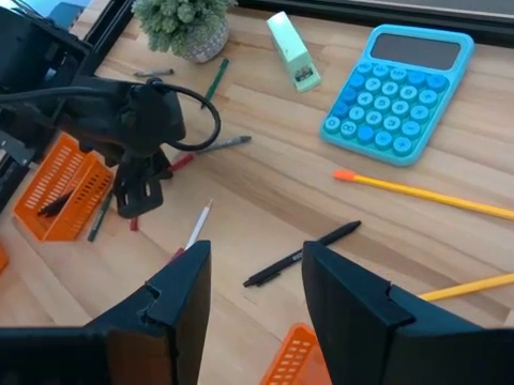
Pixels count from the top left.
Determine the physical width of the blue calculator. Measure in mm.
109
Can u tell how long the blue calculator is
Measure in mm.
157
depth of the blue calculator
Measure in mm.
374
